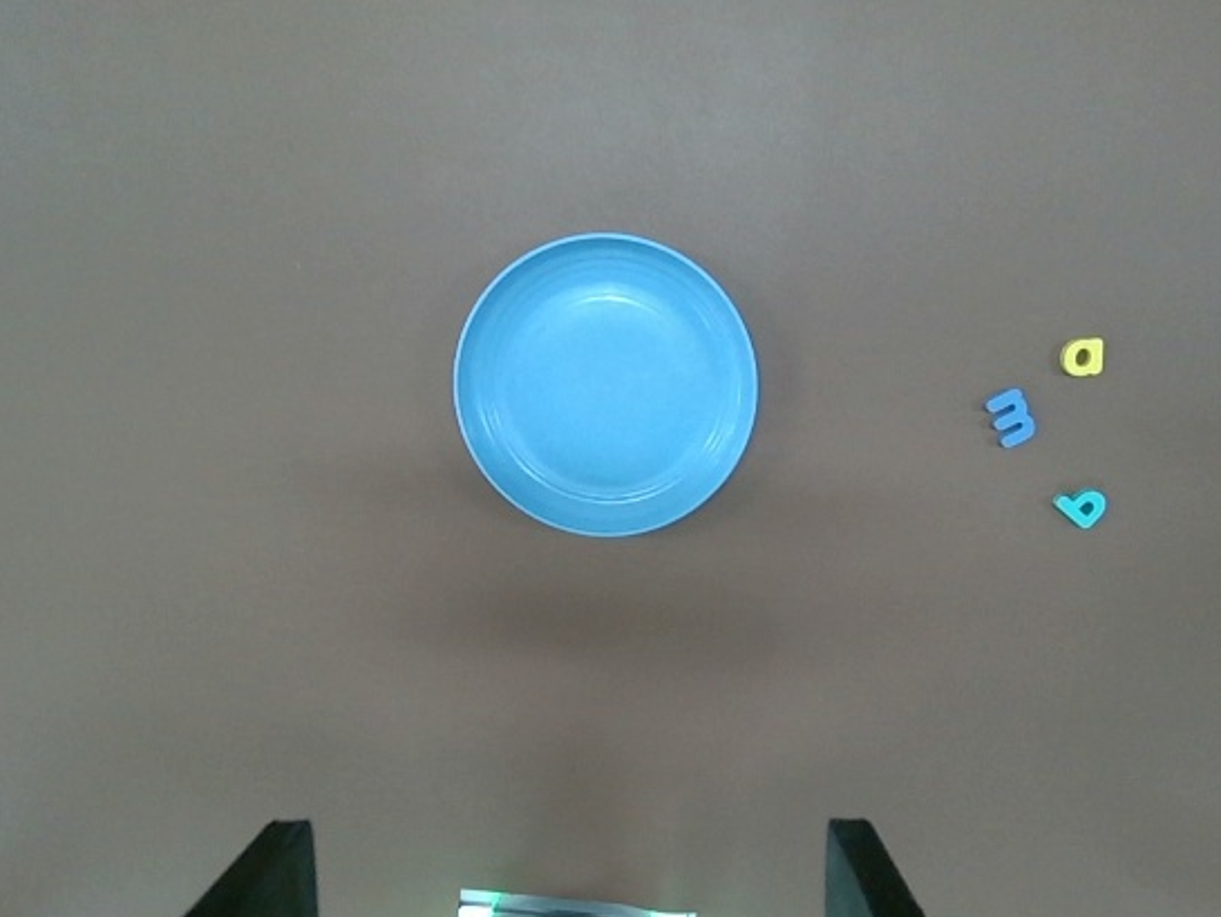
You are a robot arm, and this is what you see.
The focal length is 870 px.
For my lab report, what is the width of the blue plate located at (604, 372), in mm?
198 millimeters
